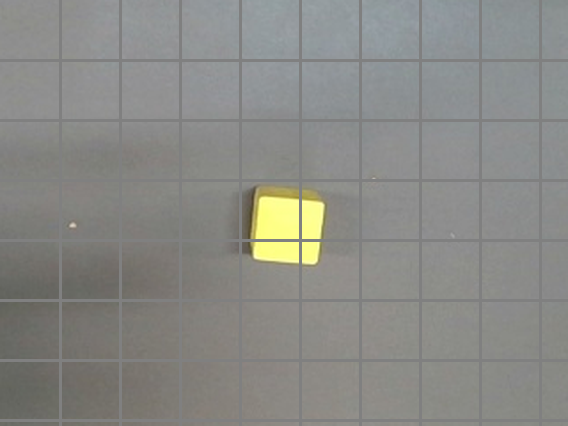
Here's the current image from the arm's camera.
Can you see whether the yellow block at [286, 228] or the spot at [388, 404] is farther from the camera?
The spot at [388, 404]
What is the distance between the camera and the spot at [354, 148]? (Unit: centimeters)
55.9 cm
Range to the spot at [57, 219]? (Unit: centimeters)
54.9 cm
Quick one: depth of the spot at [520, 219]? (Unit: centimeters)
58.3 cm
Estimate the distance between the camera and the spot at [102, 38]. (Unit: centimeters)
52.2 cm
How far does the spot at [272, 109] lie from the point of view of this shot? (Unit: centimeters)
54.6 cm
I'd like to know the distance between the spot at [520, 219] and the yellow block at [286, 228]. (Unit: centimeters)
20.2 cm
